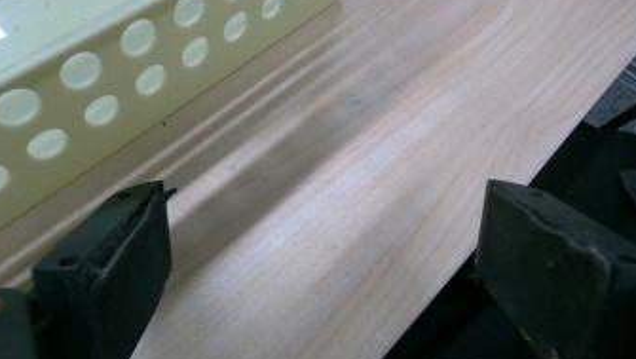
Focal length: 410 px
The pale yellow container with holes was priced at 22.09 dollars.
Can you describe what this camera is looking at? The view looks down at a light wood-grain surface with soft streaks of light and shadow across it. Part of a pale yellow container with round holes in its side sits at the upper left. Two dark gripper fingers show at the lower left and right, and there is a dark area beyond the surface's edge.
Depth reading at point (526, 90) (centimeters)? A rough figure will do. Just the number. 16
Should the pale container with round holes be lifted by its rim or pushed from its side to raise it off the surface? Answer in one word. Rim
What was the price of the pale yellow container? 22.09 dollars
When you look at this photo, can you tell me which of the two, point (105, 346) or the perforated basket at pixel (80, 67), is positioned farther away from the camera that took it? perforated basket at pixel (80, 67)
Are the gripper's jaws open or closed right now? Open, with nothing between them.
